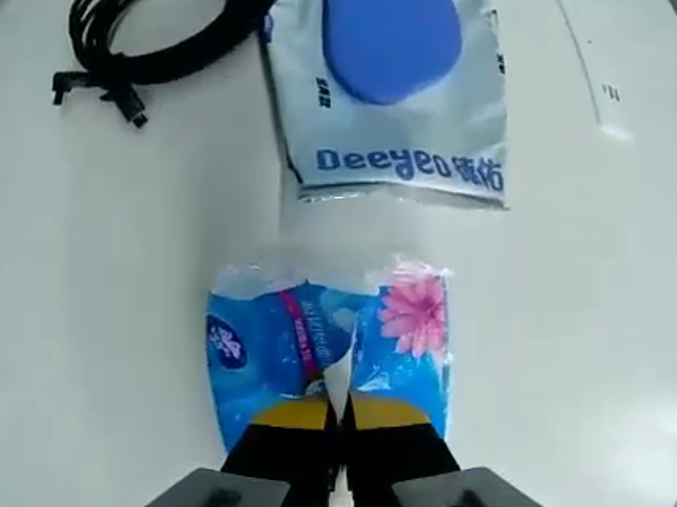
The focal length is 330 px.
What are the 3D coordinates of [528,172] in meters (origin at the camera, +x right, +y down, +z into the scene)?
(0.114, -0.048, 0.173)

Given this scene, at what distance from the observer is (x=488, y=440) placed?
169 millimetres

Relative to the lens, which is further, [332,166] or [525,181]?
[525,181]

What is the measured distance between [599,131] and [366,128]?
203 mm

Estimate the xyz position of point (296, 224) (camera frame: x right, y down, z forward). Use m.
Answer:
(-0.019, -0.013, 0.148)

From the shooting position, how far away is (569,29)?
0.19m

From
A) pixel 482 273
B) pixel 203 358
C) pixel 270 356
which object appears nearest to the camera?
pixel 270 356

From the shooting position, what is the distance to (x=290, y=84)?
0.14 metres

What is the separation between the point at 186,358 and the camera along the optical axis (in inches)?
5.45

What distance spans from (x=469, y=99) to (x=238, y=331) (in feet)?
0.51

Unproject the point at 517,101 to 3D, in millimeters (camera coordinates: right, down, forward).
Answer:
(113, -95, 174)

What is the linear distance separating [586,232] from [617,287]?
64 millimetres

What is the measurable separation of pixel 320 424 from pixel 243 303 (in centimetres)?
5.3

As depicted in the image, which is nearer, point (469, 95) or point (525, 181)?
point (469, 95)

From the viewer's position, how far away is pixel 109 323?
0.430ft

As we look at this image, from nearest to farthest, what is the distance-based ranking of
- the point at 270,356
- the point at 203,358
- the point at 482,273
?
the point at 270,356 < the point at 203,358 < the point at 482,273

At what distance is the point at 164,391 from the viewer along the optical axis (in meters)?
0.14

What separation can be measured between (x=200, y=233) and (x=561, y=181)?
8.41 inches

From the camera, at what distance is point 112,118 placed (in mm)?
131

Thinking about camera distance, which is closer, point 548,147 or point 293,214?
point 293,214

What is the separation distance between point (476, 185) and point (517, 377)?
11.9 centimetres

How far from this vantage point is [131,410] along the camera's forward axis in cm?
13.2

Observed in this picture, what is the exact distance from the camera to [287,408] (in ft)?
0.32
